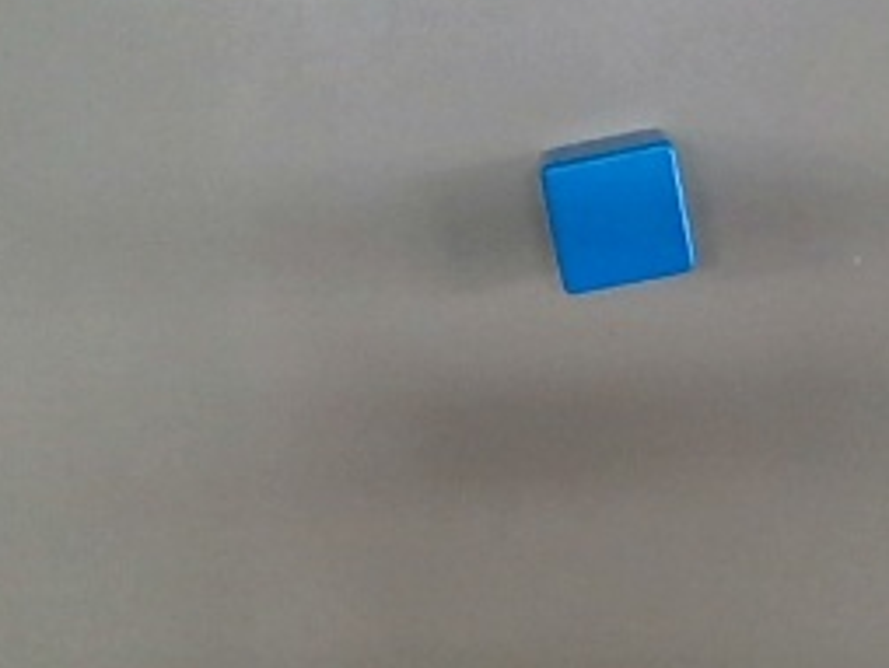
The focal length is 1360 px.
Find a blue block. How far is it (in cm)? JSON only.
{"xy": [617, 204], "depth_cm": 49.7}
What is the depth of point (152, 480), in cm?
56.8
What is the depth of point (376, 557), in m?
0.574
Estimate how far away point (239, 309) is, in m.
0.554
